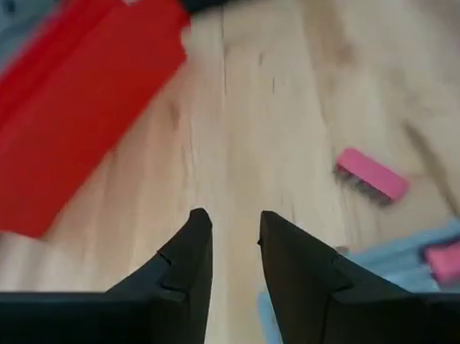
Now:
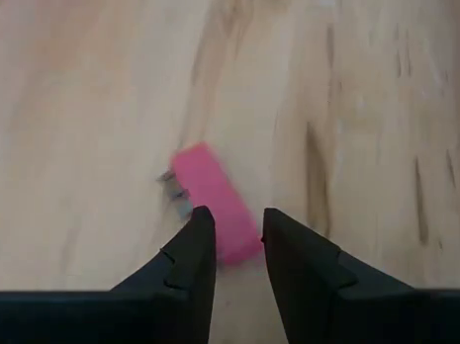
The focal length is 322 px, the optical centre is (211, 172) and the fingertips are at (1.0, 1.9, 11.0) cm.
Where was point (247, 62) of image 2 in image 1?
[351, 104]
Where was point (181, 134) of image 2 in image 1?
[332, 145]
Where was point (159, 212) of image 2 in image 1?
[338, 189]
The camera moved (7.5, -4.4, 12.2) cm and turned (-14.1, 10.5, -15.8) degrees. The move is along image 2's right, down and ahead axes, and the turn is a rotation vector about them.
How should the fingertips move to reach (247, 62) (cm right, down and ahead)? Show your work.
In image 1: (351, 104)
Lens distortion: small
Without the rotation = (351, 104) rotated by (14.1, -10.5, 15.8) degrees = (317, 58)
Disparity in x = 317 − 247 = 70 px
Pixels from centre = 317 − 211 = 106 px
Depth = (focal length × move right − pixels from centre × move ahead) / disparity = (322 × 7.5 − 106 × 12.2) / 70 = (2415 − 1293.2) / 70 = 1121.8 / 70 = 16.0 cm
Right of the camera = (x − centre x) × depth / focal length = (247 − 211) × 16.0 / 322 = 1.8 cm
Down from the camera = (y − centre y) × depth / focal length = (62 − 172) × 16.0 / 322 = -5.5 cm
Offset = (right, down, depth) − fingertips = (1.8, -5.5, 16.0) − (1.0, 1.9, 11.0) = (0.8, -7.4, 5.0) cm
Between the fingers? no
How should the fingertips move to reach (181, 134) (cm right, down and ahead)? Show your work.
In image 1: (332, 145)
Lens distortion: small
Without the rotation = (332, 145) rotated by (14.1, -10.5, 15.8) degrees = (286, 93)
Disparity in x = 286 − 181 = 105 px
Pixels from centre = 286 − 211 = 75 px
Depth = (focal length × move right − pixels from centre × move ahead) / disparity = (322 × 7.5 − 75 × 12.2) / 105 = (2415 − 915) / 105 = 1500 / 105 = 14.3 cm
Right of the camera = (x − centre x) × depth / focal length = (181 − 211) × 14.3 / 322 = -1.3 cm
Down from the camera = (y − centre y) × depth / focal length = (134 − 172) × 14.3 / 322 = -1.7 cm
Offset = (right, down, depth) − fingertips = (-1.3, -1.7, 14.3) − (1.0, 1.9, 11.0) = (-2.3, -3.6, 3.3) cm
Between the fingers? no
